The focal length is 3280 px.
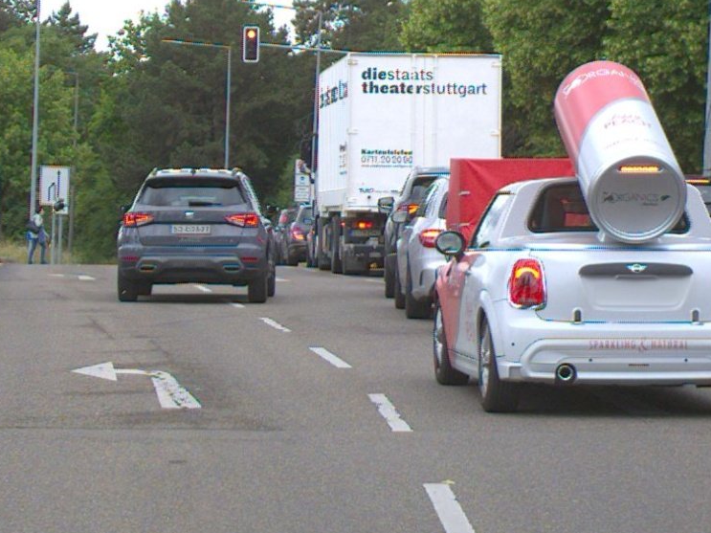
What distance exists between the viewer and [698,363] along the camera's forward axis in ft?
62.8

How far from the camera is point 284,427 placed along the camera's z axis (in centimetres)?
1808

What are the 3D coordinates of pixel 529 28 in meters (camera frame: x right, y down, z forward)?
(3.53, -4.80, 66.64)

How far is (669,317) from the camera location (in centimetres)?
1920

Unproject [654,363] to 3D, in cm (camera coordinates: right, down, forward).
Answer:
(174, 56, 1912)

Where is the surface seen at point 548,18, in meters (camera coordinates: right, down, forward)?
(3.95, -5.02, 66.91)

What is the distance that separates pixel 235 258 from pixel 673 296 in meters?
17.6

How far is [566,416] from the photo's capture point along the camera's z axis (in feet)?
63.1

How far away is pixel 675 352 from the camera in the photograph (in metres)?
19.1

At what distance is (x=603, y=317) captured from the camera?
19.1 m

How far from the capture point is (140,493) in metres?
14.5

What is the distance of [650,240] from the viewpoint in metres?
19.2

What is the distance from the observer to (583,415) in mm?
19634
